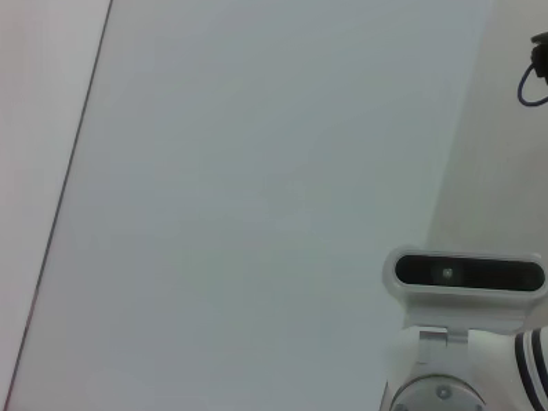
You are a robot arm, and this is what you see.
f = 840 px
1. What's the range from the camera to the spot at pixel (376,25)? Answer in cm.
89.6 cm
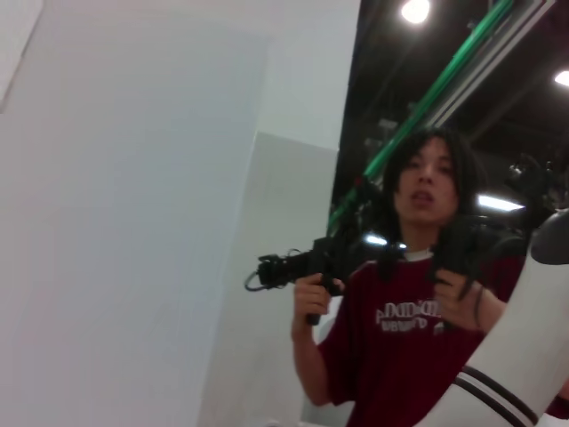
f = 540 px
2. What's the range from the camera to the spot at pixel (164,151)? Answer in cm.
86.6 cm
